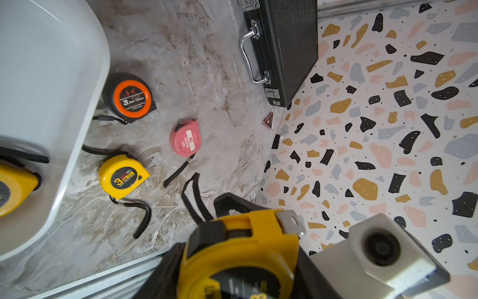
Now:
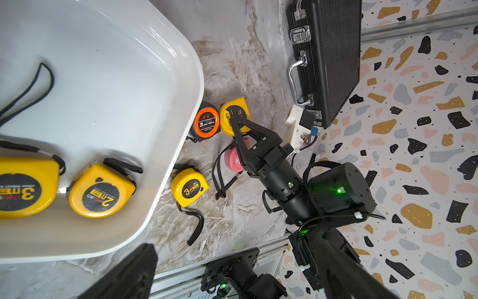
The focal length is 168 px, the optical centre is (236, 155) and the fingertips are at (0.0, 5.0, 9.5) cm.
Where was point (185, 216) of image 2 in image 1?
[126, 208]
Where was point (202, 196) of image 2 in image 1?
[146, 185]
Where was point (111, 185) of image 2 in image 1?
out of view
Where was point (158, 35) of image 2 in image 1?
out of view
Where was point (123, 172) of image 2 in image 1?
[17, 163]
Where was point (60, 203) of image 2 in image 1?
out of view
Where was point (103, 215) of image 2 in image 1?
out of view
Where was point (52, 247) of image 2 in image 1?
out of view
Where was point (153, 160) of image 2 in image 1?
[60, 147]
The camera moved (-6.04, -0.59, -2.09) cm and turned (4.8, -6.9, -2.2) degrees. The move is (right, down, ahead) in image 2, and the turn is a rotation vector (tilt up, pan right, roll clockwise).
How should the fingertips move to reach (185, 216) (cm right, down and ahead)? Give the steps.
Same point in image 1: (126, 208)
Lens distortion: small
Without the rotation = (126, 208) rotated by (-4.8, 6.9, 2.2) degrees = (148, 216)
Disparity in x = 148 - 185 = -37 px
Pixels from centre = 148 - 236 = -88 px
Depth = (focal length * move right - pixels from centre * move ahead) / disparity = (168 * (-6.04) - (-88) * (-2.09)) / (-37) = (-1014.72 - 183.92) / (-37) = -1198.64 / (-37) = 32.4 cm
Right of the camera ~ -9.9 cm
Down from the camera ~ 10.9 cm
From the fingertips = (right, down, depth) - fingertips = (-9.9, 10.9, 32.4) - (0.0, 5.0, 9.5) = (-9.9, 5.9, 22.9) cm
Between the fingers? no
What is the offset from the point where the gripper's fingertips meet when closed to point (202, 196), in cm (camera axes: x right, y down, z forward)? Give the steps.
Same point in image 1: (146, 185)
Lens distortion: small
Without the rotation = (146, 185) rotated by (-4.8, 6.9, 2.2) degrees = (168, 195)
Disparity in x = 168 - 202 = -34 px
Pixels from centre = 168 - 236 = -68 px
Depth = (focal length * move right - pixels from centre * move ahead) / disparity = (168 * (-6.04) - (-68) * (-2.09)) / (-34) = (-1014.72 - 142.12) / (-34) = -1156.84 / (-34) = 34.0 cm
Right of the camera ~ -6.7 cm
Down from the camera ~ 7.6 cm
From the fingertips = (right, down, depth) - fingertips = (-6.7, 7.6, 34.0) - (0.0, 5.0, 9.5) = (-6.7, 2.6, 24.5) cm
Between the fingers? no
